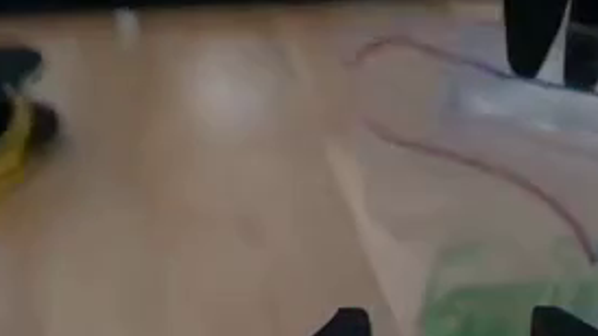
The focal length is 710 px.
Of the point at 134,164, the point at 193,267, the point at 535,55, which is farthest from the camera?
the point at 134,164

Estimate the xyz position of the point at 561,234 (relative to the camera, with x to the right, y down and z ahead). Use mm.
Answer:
(123, 31, 316)

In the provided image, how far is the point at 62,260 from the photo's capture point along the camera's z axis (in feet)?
1.013

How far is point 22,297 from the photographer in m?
0.292

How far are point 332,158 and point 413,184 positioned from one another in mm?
45

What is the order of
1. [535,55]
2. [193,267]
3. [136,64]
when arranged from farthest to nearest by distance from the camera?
[136,64], [193,267], [535,55]

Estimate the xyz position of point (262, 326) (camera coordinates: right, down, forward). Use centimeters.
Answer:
(-1.3, 6.2, 27.7)

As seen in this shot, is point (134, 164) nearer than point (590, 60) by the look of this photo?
No

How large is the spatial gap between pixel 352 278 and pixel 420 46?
0.723 ft

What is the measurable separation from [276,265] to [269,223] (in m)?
0.027

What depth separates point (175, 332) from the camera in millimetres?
275

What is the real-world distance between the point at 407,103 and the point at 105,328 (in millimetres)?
213

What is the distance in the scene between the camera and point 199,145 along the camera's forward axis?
0.376 m

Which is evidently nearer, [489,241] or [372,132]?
[489,241]

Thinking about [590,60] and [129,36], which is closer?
[590,60]

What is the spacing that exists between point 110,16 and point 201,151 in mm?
172

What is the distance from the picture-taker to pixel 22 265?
30.7cm

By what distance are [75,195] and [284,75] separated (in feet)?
0.493

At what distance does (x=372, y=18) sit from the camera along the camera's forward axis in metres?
0.501

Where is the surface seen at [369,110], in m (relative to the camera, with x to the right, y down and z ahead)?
(0.041, -0.033, 0.405)

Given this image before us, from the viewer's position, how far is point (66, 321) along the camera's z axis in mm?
281

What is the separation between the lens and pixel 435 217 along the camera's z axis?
328 mm

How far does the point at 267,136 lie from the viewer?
0.384 m
